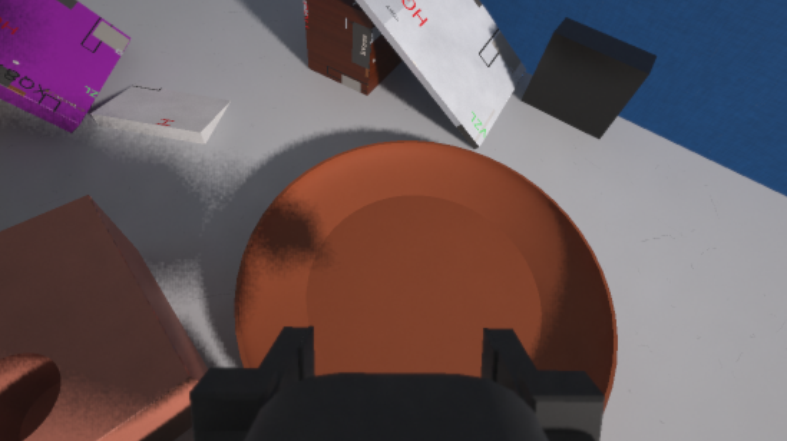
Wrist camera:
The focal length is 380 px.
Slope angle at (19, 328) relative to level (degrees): 0
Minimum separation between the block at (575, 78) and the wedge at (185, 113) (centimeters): 26
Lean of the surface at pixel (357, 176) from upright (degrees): 62
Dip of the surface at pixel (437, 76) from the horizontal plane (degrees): 34
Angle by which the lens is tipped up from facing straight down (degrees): 34
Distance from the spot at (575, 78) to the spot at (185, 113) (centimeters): 31
